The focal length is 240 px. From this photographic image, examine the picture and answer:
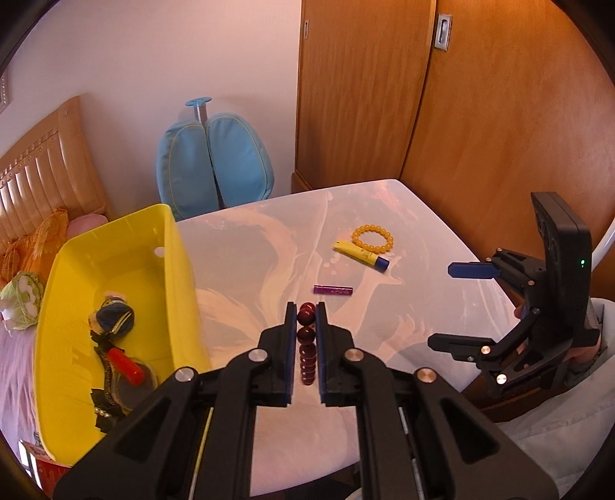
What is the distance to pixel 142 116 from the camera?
743 mm

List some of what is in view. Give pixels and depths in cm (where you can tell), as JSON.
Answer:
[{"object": "yellow bead bracelet", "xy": [373, 239]}, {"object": "dark red bead bracelet", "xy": [306, 335]}, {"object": "yellow bin", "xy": [173, 277], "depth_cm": 21.7}, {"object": "blue cushioned chair", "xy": [211, 162], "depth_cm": 76.3}, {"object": "white table", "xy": [269, 250], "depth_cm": 40.5}, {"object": "wooden wardrobe", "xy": [423, 96], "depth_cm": 43.9}]

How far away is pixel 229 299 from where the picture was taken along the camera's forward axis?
33.5 cm

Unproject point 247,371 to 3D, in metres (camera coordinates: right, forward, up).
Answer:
(-0.019, 0.068, -0.039)

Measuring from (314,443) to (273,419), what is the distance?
2.27 inches

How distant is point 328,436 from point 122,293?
38.6 centimetres

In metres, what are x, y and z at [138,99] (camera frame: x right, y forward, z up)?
(-0.733, 0.677, 0.672)

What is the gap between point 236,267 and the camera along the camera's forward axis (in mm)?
375

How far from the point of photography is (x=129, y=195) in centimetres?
97.6

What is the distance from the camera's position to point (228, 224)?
1.456 ft

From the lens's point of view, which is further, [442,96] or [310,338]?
[442,96]

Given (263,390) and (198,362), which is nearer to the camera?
(263,390)

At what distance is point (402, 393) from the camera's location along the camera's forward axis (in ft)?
0.20

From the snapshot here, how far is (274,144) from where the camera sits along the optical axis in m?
1.17

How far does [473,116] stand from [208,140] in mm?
796

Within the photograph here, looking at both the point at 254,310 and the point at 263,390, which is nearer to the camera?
the point at 263,390

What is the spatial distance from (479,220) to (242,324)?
20.66 inches

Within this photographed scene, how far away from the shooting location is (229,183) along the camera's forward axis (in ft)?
2.71
